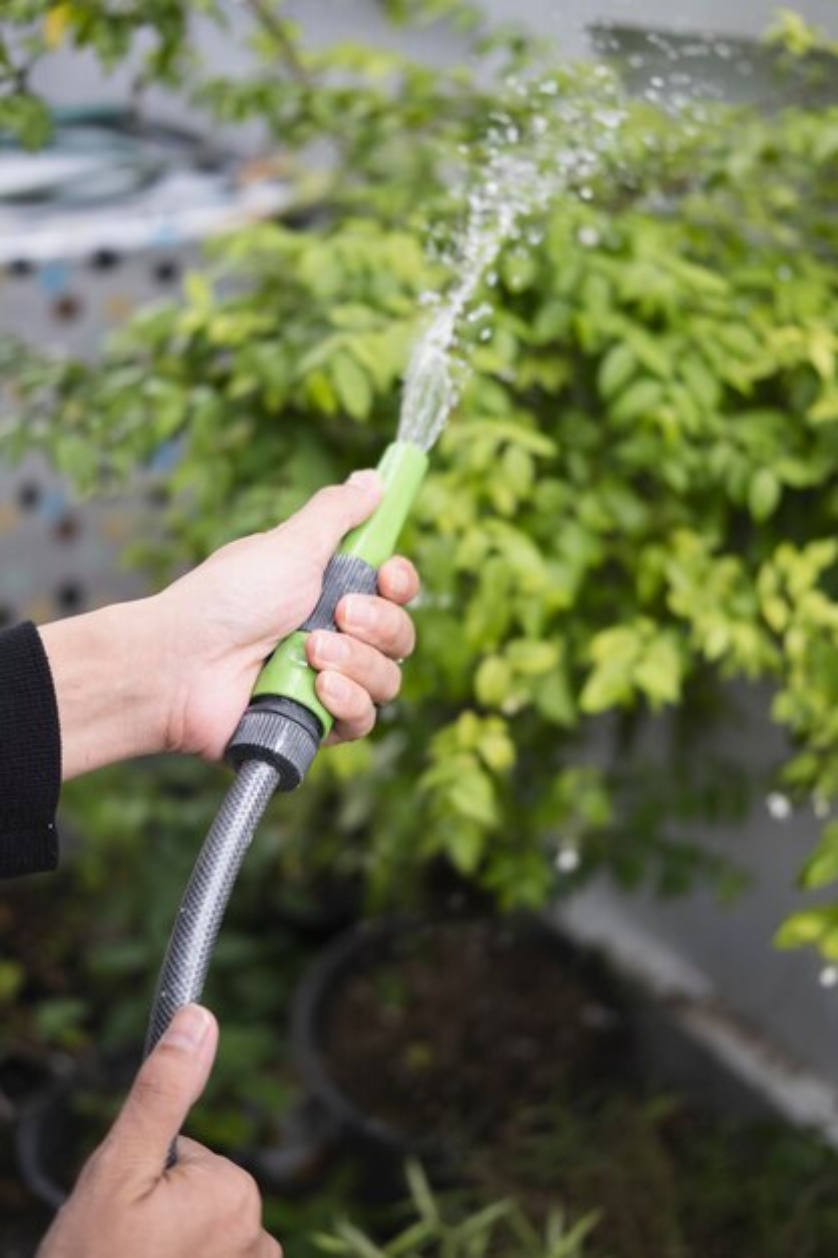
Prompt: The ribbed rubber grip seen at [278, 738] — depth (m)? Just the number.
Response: 1.019

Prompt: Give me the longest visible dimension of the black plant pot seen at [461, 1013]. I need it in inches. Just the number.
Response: 13.4

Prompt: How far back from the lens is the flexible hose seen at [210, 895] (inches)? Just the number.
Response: 37.4

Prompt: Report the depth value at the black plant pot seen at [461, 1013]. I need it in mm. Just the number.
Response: 1883

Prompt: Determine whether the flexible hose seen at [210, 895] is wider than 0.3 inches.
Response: Yes

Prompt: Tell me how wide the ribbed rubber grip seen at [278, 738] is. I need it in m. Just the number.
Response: 0.038

